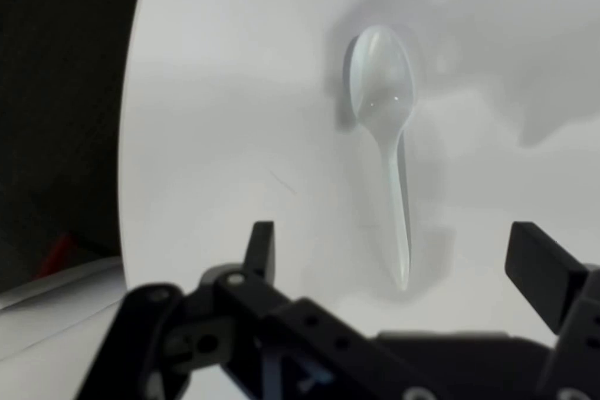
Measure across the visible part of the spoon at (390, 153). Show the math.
True size ≈ 13.9 cm
Opposite edges: (372, 26), (408, 277)
Apparent size = sqrt((408 - 372)^2 + (277 - 26)^2) = 254 px
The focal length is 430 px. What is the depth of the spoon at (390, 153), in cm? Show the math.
Depth = focal length * true size / apparent size = 430 * 13.9 / 254 = 23.5 cm
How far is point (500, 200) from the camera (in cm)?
23.0
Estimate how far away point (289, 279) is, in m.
0.261
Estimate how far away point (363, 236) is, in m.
0.246
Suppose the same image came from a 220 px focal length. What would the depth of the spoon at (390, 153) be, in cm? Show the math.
Depth = focal length * true size / apparent size = 220 * 13.9 / 254 = 12.0 cm
